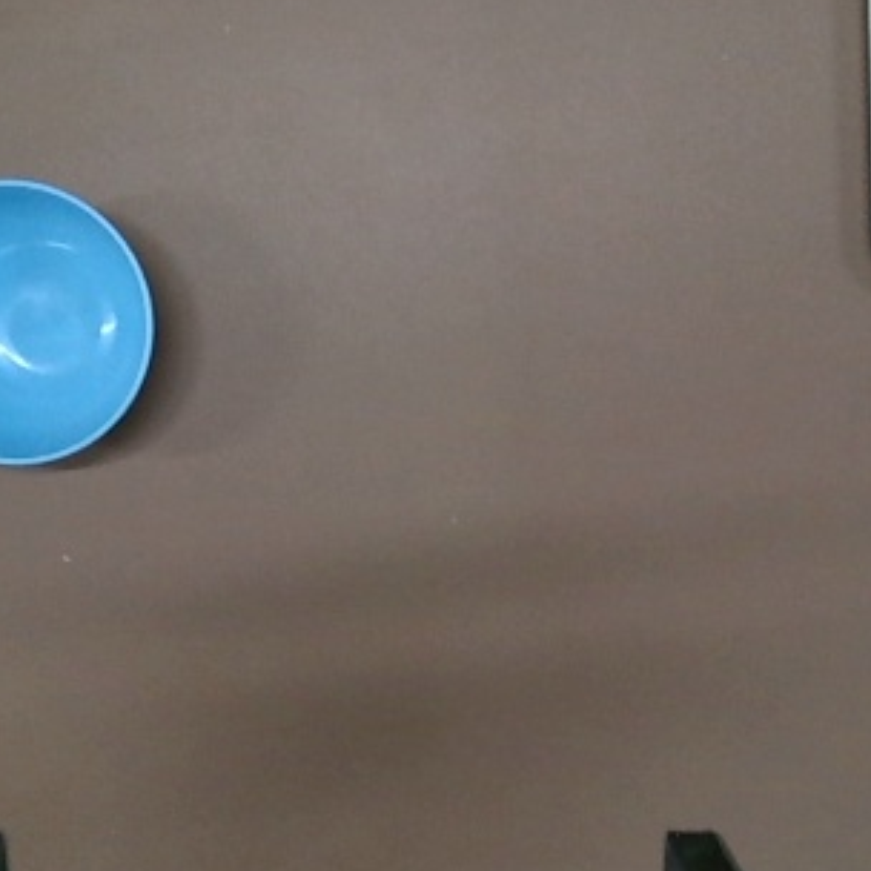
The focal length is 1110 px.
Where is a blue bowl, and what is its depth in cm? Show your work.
Pixel: (10, 293)
Edges: (12, 181), (12, 462)
Size in the image = 462 - 181 = 281 px
Actual size ~ 13.5 cm
Depth = focal length * actual size / size in the image = 1110 * 13.5 / 281 = 53.3 cm
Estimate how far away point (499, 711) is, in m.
0.591
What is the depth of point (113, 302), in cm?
55.7
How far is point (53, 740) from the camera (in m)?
0.595
